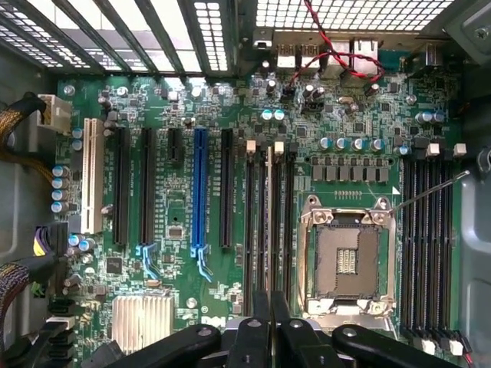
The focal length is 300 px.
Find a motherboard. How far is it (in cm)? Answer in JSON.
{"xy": [203, 193], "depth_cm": 23.3}
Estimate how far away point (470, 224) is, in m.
0.23
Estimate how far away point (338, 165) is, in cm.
23.8
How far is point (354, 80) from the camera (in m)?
0.23
